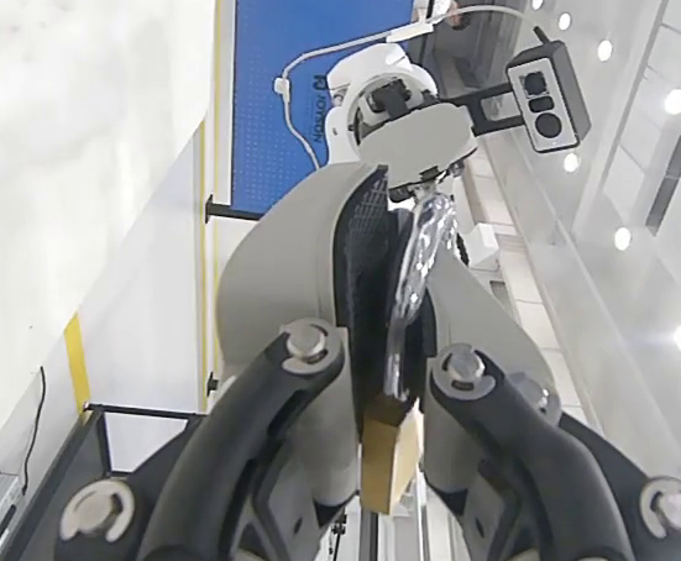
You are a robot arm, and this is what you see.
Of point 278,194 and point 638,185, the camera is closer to point 278,194.
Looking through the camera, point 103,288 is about 2.42 m away.
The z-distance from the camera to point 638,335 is 10.37 m.
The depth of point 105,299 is 2.47 m.
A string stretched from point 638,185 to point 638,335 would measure 2.73 m.
